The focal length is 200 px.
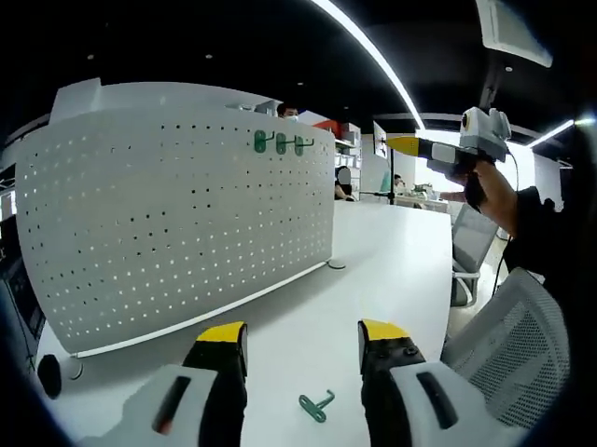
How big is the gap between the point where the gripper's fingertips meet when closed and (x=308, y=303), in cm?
27.7

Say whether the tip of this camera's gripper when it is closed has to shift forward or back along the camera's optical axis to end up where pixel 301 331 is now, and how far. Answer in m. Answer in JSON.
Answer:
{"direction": "forward", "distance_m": 0.180}

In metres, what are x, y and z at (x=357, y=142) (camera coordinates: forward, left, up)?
(4.517, -1.446, 2.256)

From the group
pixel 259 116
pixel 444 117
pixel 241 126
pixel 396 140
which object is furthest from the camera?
pixel 444 117

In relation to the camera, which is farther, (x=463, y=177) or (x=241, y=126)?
(x=241, y=126)

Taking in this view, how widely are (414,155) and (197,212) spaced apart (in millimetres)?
322

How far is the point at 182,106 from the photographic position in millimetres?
214

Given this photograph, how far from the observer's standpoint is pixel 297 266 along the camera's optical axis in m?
0.48

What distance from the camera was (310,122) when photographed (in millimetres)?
4097

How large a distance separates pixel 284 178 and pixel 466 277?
99.0 cm

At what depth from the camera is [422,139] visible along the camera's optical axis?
0.650 ft

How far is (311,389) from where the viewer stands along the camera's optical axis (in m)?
0.19

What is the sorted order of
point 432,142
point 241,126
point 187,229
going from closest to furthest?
point 432,142, point 187,229, point 241,126

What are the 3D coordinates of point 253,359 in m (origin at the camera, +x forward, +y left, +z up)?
(0.237, 0.069, -0.187)

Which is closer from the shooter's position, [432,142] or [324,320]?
[432,142]

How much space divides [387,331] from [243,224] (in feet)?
1.00

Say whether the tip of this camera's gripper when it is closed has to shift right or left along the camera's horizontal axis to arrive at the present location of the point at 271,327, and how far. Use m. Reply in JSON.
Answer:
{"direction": "left", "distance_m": 0.047}

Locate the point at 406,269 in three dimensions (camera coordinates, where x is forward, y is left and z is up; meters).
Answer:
(0.507, -0.305, -0.112)

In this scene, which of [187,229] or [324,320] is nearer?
[187,229]

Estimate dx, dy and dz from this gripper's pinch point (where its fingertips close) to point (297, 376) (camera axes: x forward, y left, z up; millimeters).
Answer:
(87, 2, -144)

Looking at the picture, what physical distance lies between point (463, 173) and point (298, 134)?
0.33m

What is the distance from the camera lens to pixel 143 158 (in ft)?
0.64

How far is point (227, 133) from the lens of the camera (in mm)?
282

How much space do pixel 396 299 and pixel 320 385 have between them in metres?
0.26

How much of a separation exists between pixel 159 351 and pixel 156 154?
0.30 metres

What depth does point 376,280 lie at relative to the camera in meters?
0.46

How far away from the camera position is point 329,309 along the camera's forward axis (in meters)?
0.36
